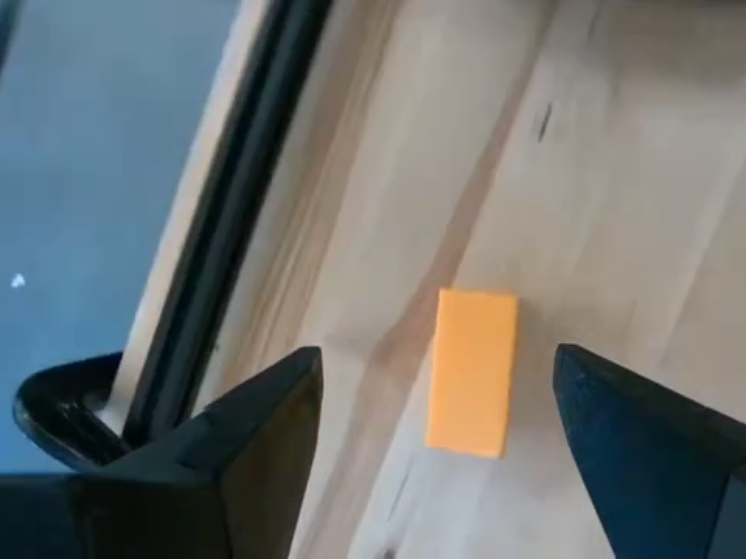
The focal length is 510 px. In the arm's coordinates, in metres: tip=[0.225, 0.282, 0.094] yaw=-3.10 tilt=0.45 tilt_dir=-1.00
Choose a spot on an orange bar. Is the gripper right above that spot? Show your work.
Orange bar: pixel (473, 370)
Where the gripper would land: (480, 344)
Error right in the picture ≈ -0.002 m
Error up in the picture ≈ -0.010 m
Picture right, in the arm's axes = (cos(yaw), sin(yaw)) = (cos(-3.10), sin(-3.10)) = (-0.999, -0.042)
Picture up, in the arm's axes = (-sin(yaw), cos(yaw)) = (0.042, -0.999)
Move = error right × picture right + error up × picture up = -0.002 × (-0.999, -0.042) + (-0.010) × (0.042, -0.999) = (0.002, 0.010) m
Goal = tip + move = (0.225, 0.282) + (0.002, 0.010) = (0.227, 0.292) m
Distance to move = √(0.002² + 0.010²) = 0.010 m
Lined up (within 0.02 m)? 0.010 < 0.02, so yes
